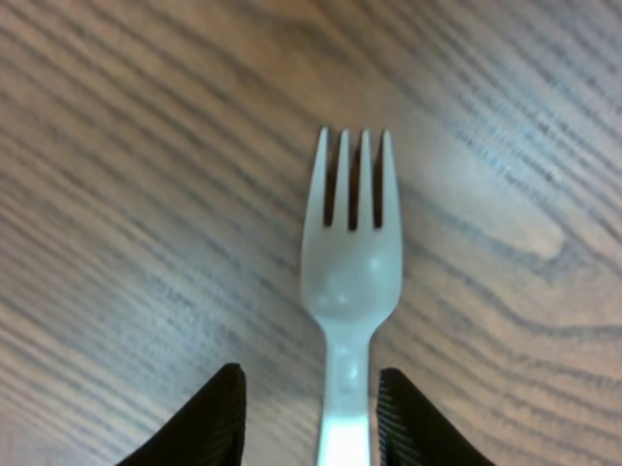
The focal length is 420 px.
How far should you strafe to line up with the white plastic fork @ 351,259? Roughly is fine.
Answer:
Right: 1 centimetre
how much further does the gripper need to advance to be level with the white plastic fork @ 351,259
Roughly is fine.
Answer:
About 3 centimetres
As seen by the hand camera, should the hand move up or down to line up on the white plastic fork @ 351,259?
Answer:
Up
